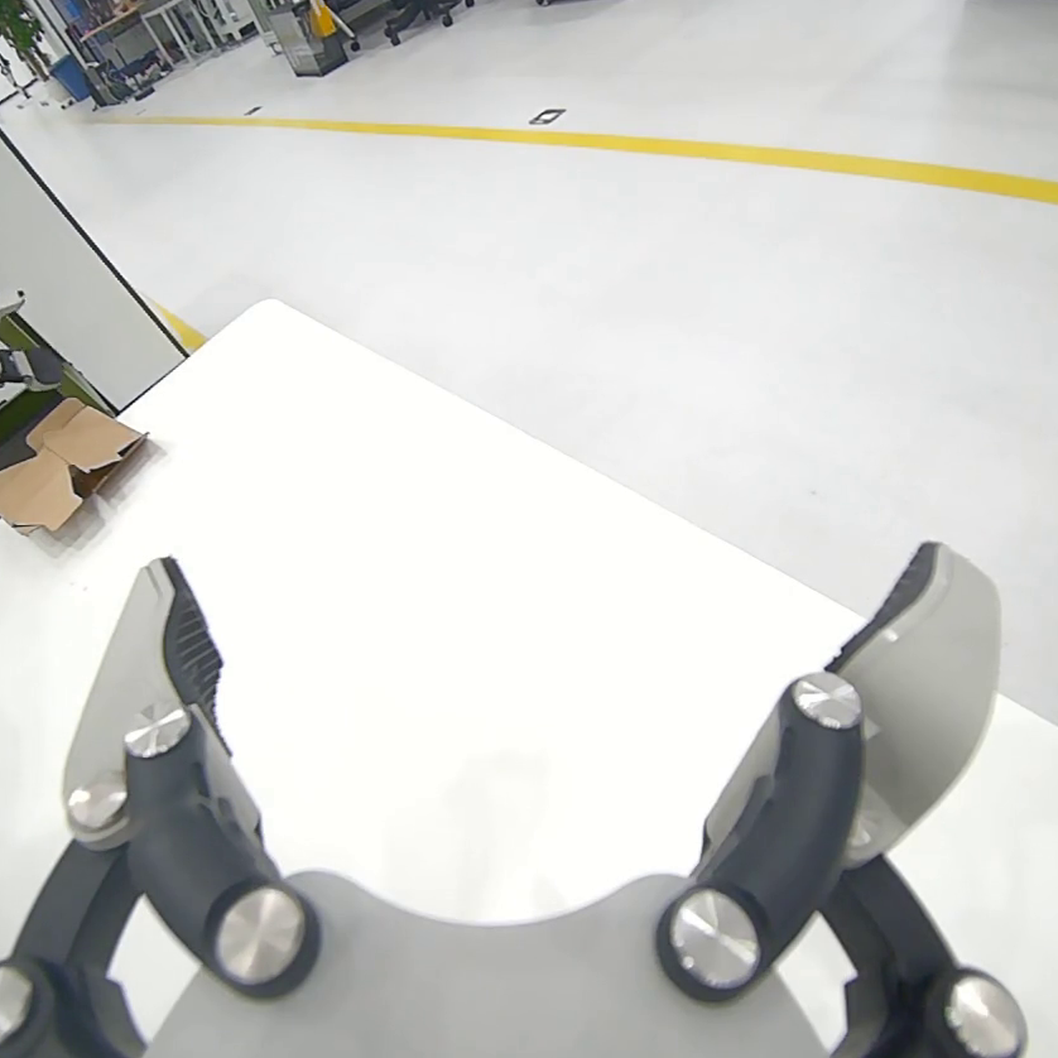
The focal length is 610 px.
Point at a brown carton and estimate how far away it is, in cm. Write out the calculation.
Location: (78, 446)
Edges: (5, 519), (106, 415)
Apparent size = sqrt((106 - 5)**2 + (519 - 415)**2) = 145 px
Physical size ~ 13.8 cm
Distance from the camera = focal length * physical size / apparent size = 610 * 13.8 / 145 = 58.1 cm
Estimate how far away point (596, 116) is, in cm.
223.0
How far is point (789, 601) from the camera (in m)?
0.330
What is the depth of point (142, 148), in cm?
310.5
